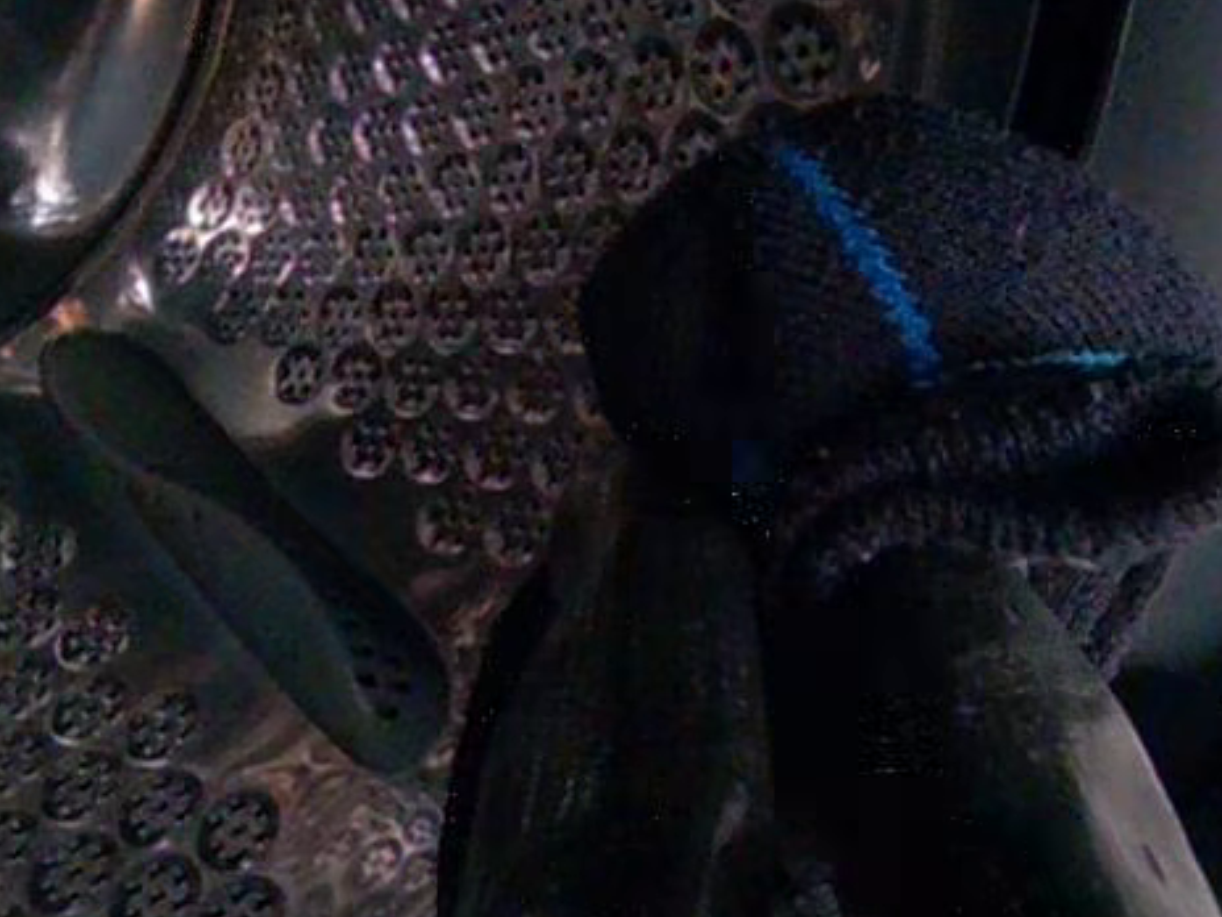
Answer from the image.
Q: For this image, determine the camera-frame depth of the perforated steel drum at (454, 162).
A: 40.4 centimetres.
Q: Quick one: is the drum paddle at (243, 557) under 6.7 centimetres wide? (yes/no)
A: Yes.
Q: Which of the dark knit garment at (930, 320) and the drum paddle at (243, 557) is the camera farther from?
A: The drum paddle.
